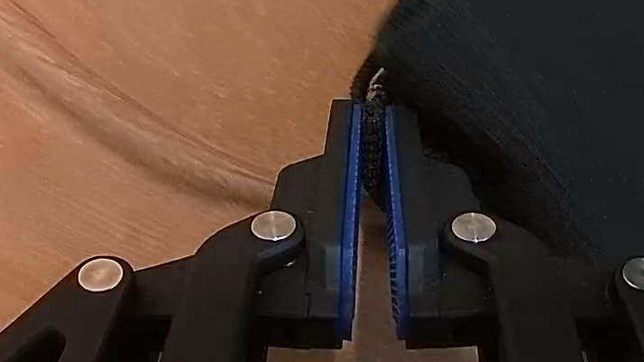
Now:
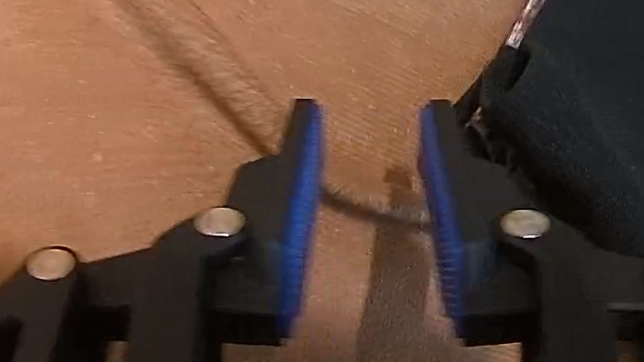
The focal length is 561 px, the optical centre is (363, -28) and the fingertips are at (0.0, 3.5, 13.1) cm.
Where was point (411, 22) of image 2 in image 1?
[261, 1]
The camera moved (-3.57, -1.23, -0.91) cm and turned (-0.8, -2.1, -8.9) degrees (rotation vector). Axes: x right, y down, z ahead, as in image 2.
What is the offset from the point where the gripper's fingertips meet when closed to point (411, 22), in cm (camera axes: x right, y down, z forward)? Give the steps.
Same point in image 1: (261, 1)
Lens distortion: small
Corrected for the turn = (261, 1) rotated by (0.8, 2.1, 8.9) degrees = (279, -21)
Disparity in x = 279 - 411 = -132 px
Pixels from centre = 279 - 363 = -84 px
Depth = (focal length * move right - pixels from centre * move ahead) / disparity = (561 * (-3.57) - (-84) * (-0.91)) / (-132) = (-2002.77 - 76.44) / (-132) = -2079.21 / (-132) = 15.8 cm
Right of the camera = (x - centre x) * depth / focal length = (411 - 363) * 15.8 / 561 = 1.4 cm
Down from the camera = (y - centre y) * depth / focal length = (22 - (-28)) * 15.8 / 561 = 1.4 cm
From the fingertips = (right, down, depth) - fingertips = (1.4, 1.4, 15.8) - (0.0, 3.5, 13.1) = (1.4, -2.1, 2.7) cm
Would the fingertips close on that exact spot? no
